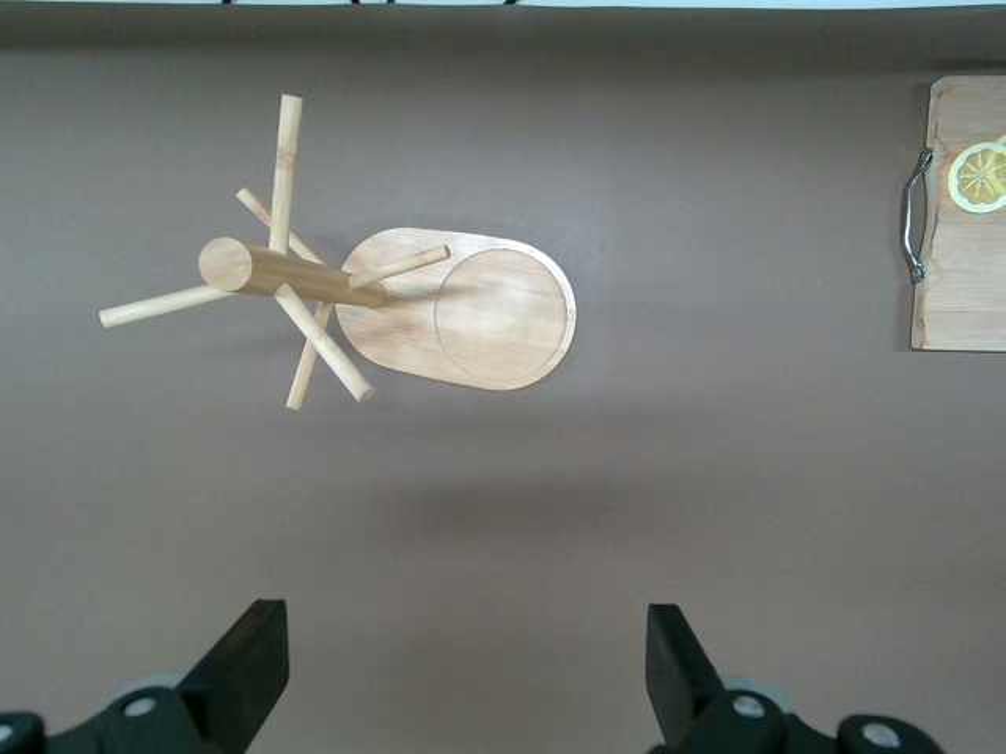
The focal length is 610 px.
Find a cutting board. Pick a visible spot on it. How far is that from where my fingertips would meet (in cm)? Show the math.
Where the fingertips would meet: at (469, 614), depth ≈ 16.4 cm
Cutting board: at (962, 291), depth ≈ 53.3 cm
Forward = object depth − fingertip depth = 53.3 − 16.4 = 36.9 cm
Right of the fingertips ≈ 41.2 cm
Down from the fingertips ≈ -14.4 cm
Straight-line distance = √(forward² + right² + down²) = √(36.9² + 41.2² + (-14.4)²) = 57.2 cm
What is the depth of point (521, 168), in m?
0.538
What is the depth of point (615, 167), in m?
0.537
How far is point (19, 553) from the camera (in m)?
0.579
